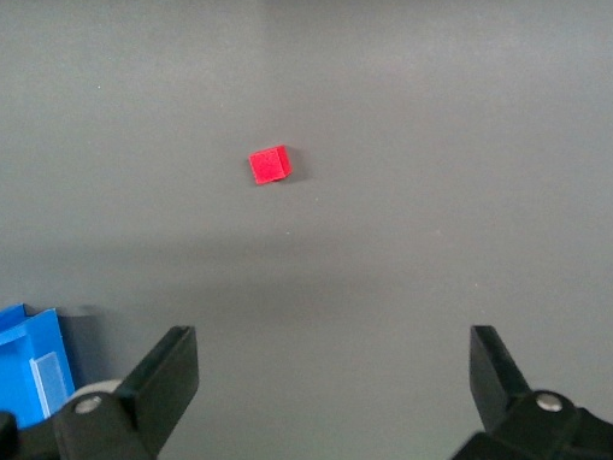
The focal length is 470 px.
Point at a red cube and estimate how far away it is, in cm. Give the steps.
Pixel: (270, 164)
Edge pixels: (253, 169), (288, 160)
Apparent size = √((288 - 253)² + (169 - 160)²) = 36 px
Actual size ≈ 4.3 cm
Distance = focal length · actual size / apparent size = 470 · 4.3 / 36 = 56.1 cm
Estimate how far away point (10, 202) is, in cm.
60.2
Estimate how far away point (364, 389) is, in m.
0.623
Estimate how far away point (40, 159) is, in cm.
59.2
